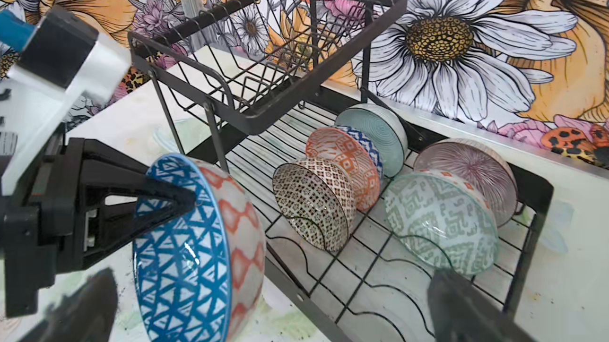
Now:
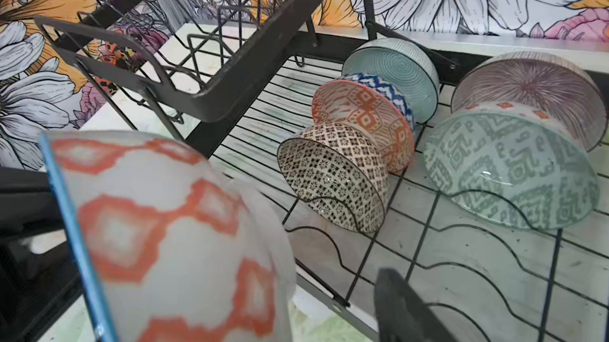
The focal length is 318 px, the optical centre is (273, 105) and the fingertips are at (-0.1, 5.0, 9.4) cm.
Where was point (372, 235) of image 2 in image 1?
[335, 254]
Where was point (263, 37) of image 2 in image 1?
[295, 88]
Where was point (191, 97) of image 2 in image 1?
[244, 117]
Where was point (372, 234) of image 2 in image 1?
[335, 253]
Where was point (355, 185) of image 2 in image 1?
[329, 214]
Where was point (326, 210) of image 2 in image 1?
[302, 228]
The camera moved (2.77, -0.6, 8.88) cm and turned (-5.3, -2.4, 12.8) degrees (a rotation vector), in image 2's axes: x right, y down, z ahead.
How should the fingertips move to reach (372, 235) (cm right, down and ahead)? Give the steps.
Match in image 1: (335, 254)
Lens distortion: small, but non-square pixels can throw off triangulation
Depth by eye ~ 32.4 cm
Right of the camera ~ 10.1 cm
Down from the camera ~ 12.4 cm
From the fingertips = (right, down, depth) - fingertips = (10.1, 12.4, 32.4) - (-0.1, 5.0, 9.4) = (10.2, 7.4, 23.0) cm
Is that point where the fingertips would close? no
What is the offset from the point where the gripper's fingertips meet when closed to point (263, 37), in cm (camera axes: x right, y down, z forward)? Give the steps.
Match in image 1: (295, 88)
Lens distortion: small
With the camera's turn undone = (295, 88) rotated by (5.3, 2.4, -12.8) degrees = (301, 52)
Shift in x = 301 - 263 = 38 px
Pixels from centre = 301 - 273 = 28 px
Depth = (focal length * move right - pixels from centre * move ahead) / shift = (318 * 2.77 - 28 * 8.88) / 38 = (880.86 - 248.64) / 38 = 632.22 / 38 = 16.6 cm
Right of the camera ~ -0.6 cm
Down from the camera ~ -3.3 cm
From the fingertips = (right, down, depth) - fingertips = (-0.6, -3.3, 16.6) - (-0.1, 5.0, 9.4) = (-0.5, -8.3, 7.2) cm
Is that point where the fingertips would close? no
